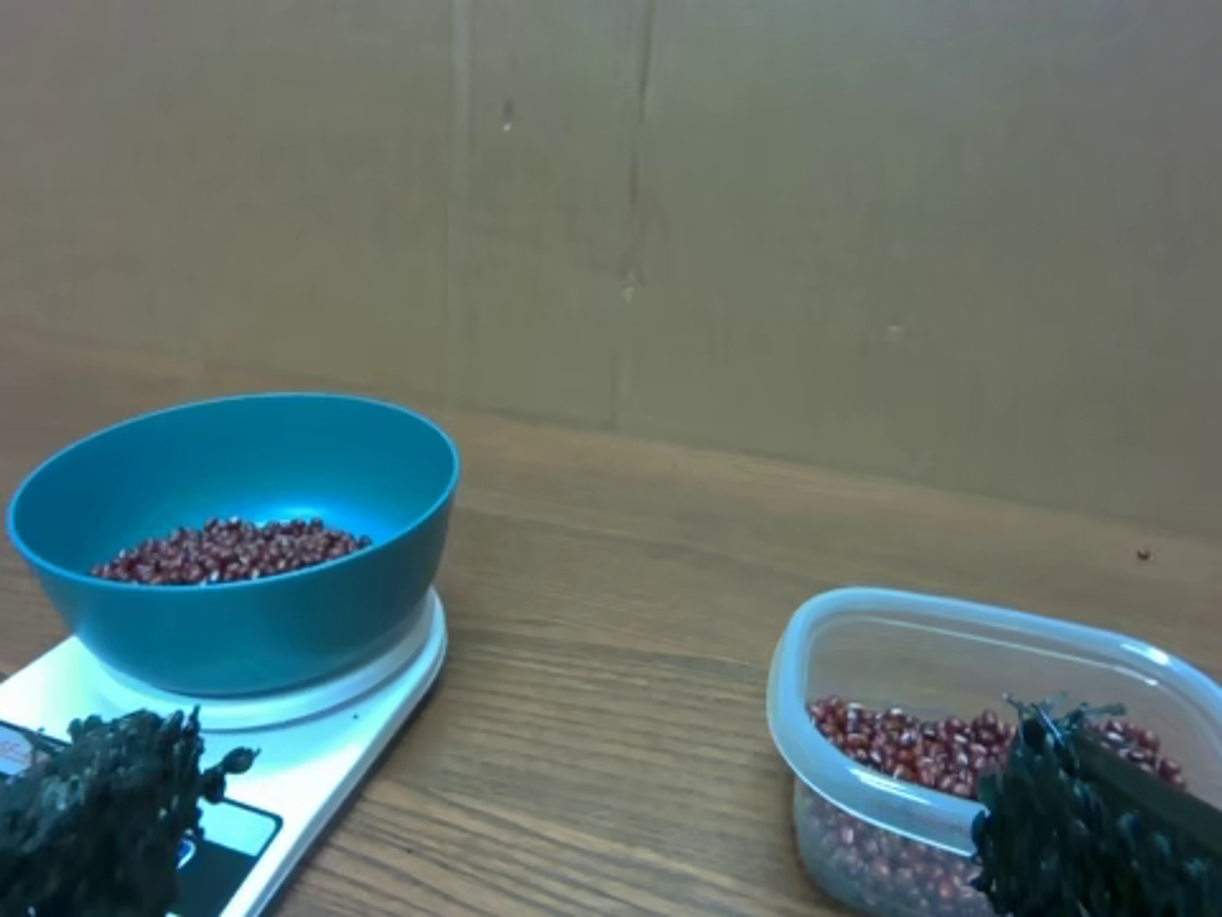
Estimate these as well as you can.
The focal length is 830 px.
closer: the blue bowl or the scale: The scale.
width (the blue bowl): 15 cm.
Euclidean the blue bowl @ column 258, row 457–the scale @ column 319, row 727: 15 cm.
